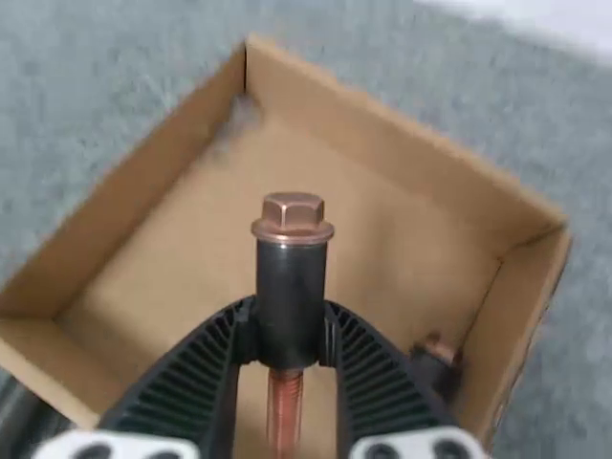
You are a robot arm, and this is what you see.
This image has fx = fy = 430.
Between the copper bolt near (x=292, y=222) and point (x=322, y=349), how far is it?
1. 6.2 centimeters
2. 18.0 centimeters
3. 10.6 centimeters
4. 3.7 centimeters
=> 4
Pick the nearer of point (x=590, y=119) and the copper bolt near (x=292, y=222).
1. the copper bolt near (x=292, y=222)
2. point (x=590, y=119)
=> 1
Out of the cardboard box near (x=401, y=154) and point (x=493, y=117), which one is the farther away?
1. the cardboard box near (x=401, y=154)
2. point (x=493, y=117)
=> 2
